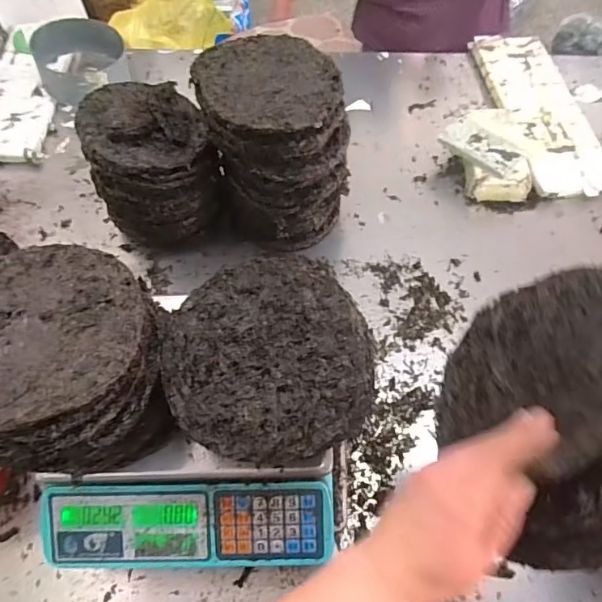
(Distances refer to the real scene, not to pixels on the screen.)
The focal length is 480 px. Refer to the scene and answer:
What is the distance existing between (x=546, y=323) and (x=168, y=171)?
53.6 centimetres

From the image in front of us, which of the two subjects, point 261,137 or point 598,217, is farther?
point 598,217

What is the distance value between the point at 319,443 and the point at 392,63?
3.196 ft

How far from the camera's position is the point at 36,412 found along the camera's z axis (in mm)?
401

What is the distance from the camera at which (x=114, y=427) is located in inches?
17.27

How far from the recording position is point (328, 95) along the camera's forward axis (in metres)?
0.655

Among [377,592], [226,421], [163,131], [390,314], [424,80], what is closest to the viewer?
[377,592]

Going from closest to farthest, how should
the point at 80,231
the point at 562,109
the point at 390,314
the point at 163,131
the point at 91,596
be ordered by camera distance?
1. the point at 91,596
2. the point at 163,131
3. the point at 390,314
4. the point at 80,231
5. the point at 562,109

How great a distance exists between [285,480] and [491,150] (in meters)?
0.682

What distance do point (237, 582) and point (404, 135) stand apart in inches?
33.26

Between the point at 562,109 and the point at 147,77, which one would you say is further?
the point at 147,77

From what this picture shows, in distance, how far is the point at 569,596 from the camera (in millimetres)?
589

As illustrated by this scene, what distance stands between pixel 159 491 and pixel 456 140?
0.756 meters

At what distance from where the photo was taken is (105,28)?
1031mm

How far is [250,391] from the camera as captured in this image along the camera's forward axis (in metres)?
0.447

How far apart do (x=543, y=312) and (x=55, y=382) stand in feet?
1.369

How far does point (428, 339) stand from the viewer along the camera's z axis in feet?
2.512

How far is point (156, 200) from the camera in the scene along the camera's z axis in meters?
0.740

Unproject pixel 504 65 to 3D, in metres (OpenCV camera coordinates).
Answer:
(0.442, -0.513, 1.042)

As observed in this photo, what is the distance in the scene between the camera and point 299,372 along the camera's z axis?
17.79 inches

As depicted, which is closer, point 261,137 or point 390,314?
point 261,137

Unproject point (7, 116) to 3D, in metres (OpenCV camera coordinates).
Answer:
(-0.601, -0.377, 0.982)

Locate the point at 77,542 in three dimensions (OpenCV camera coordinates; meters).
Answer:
(-0.250, 0.270, 0.536)
